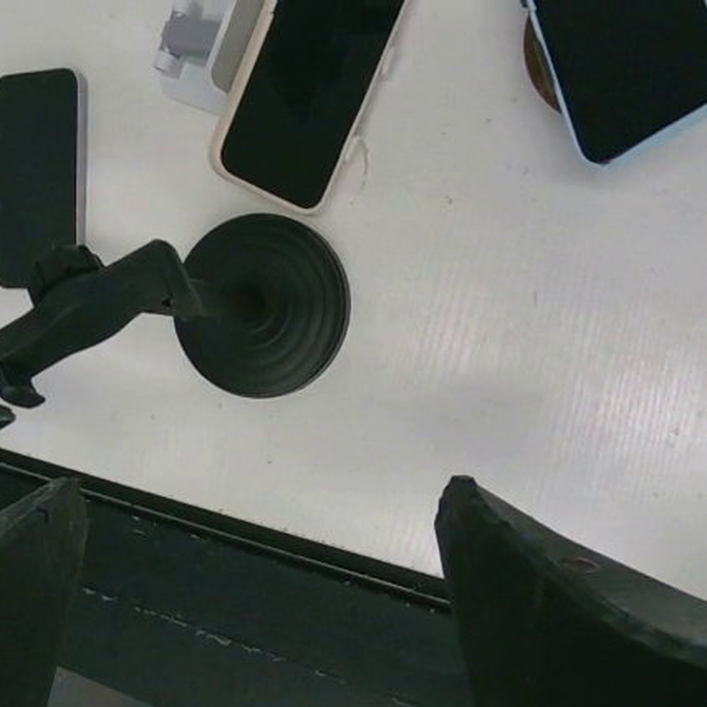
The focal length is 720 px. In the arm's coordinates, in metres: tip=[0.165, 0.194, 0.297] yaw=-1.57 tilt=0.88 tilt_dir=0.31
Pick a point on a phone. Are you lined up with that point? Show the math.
Phone: pixel (318, 45)
Going straight down, the gripper lands at: (436, 409)
Error right in the image: about -0.057 m
Error up in the image: about 0.194 m
Image right, in the arm's axes = (cos(yaw), sin(yaw)) = (cos(-1.57), sin(-1.57)) = (0.001, -1.000)
Image up, in the arm's axes = (-sin(yaw), cos(yaw)) = (1.000, 0.001)
Move = error right * image right + error up * image up = -0.057 * (0.001, -1.000) + 0.194 * (1.000, 0.001) = (0.194, 0.057) m
New position = tip + move = (0.165, 0.194) + (0.194, 0.057) = (0.359, 0.251) m
Distance to move = sqrt(0.194^2 + 0.057^2) = 0.202 m
Lined up (within 0.02 m)? 0.202 >= 0.02, so no
